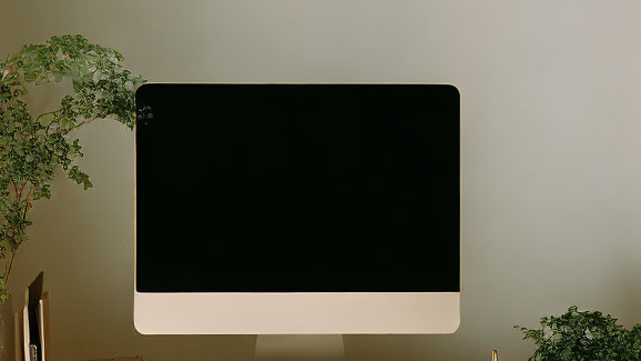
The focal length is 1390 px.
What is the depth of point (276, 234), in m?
2.279
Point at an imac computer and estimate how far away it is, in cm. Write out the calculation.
Position in the image: (296, 219)
Opposite edges: (136, 212), (458, 226)
Size in the image = √((458 − 136)² + (226 − 212)²) = 322 px
Actual size ≈ 52.9 cm
Depth = focal length × actual size / size in the image = 1390 × 52.9 / 322 = 228.4 cm
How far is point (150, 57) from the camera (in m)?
2.547
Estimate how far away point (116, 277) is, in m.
2.604
